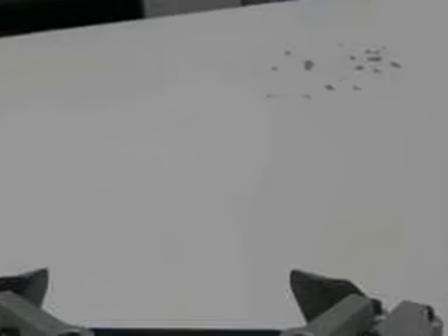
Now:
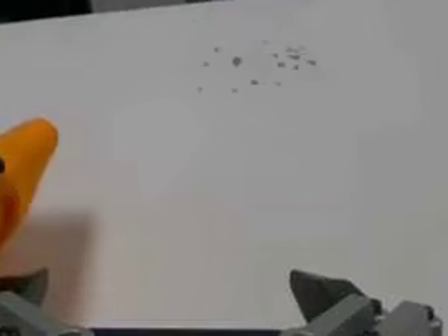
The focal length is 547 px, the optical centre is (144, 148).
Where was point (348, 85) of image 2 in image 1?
[439, 89]
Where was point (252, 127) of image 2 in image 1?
[331, 136]
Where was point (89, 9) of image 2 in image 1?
[142, 15]
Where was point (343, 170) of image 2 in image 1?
[442, 185]
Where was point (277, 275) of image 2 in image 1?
hidden
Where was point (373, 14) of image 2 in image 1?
out of view
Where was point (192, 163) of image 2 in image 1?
[265, 177]
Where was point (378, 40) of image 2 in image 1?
out of view
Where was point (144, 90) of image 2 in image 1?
[208, 97]
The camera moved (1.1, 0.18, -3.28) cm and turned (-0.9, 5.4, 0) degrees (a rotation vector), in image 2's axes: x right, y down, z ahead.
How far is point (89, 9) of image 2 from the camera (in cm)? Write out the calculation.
Same point in image 1: (142, 15)
Lens distortion: small
Corrected for the turn = (142, 15) rotated by (0.9, -5.4, 0) degrees = (90, 5)
Disparity in y = 5 − 9 = -4 px, too small to triangulate
Estimated depth ≈ 173.5 cm
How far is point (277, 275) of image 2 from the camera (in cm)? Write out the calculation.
Same point in image 1: hidden, so can't triangulate
Estimated depth ≈ 31.7 cm
